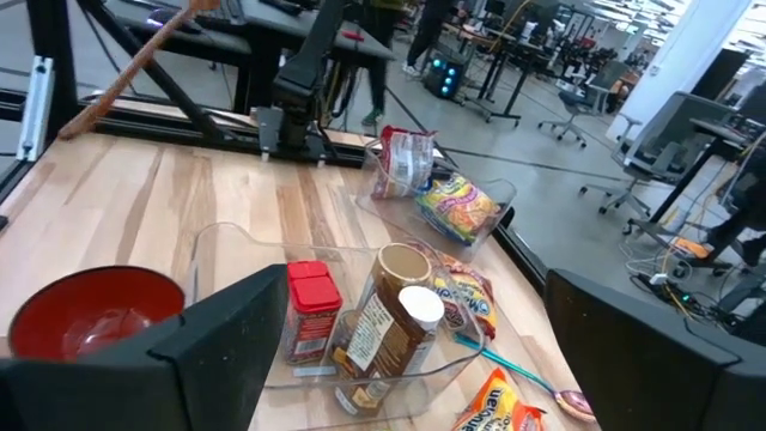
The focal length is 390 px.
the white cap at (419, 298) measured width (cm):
4
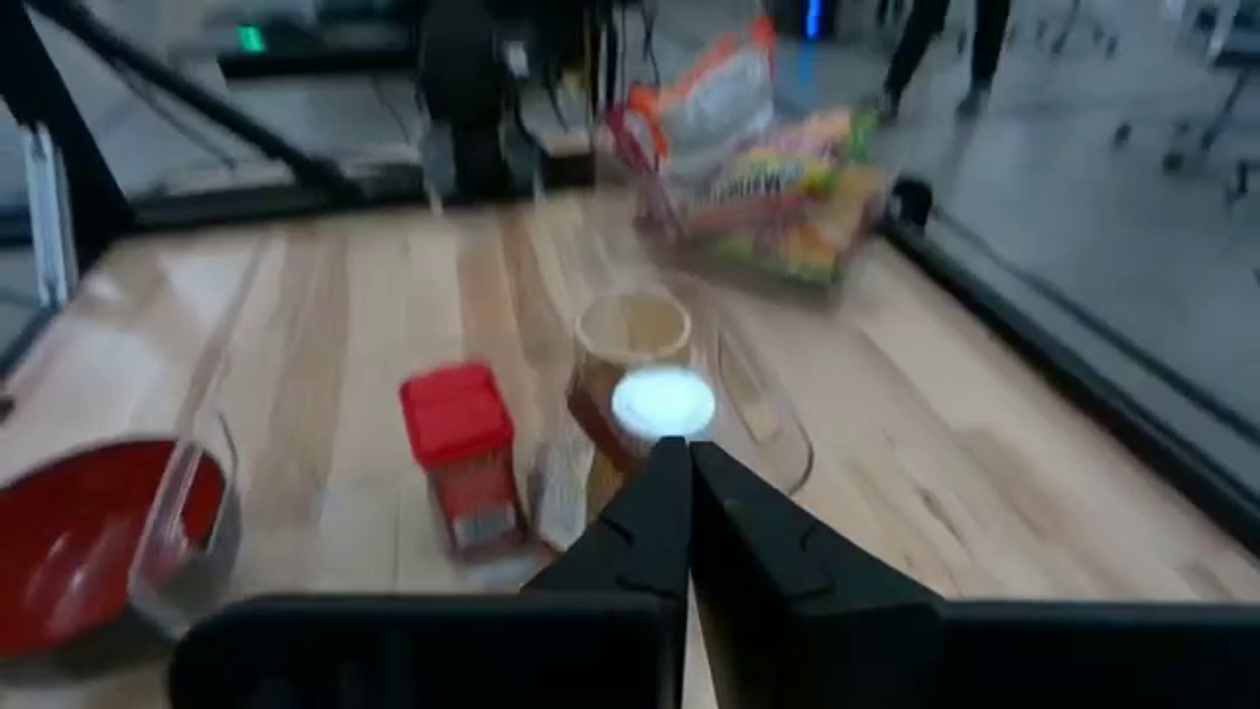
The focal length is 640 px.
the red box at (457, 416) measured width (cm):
4
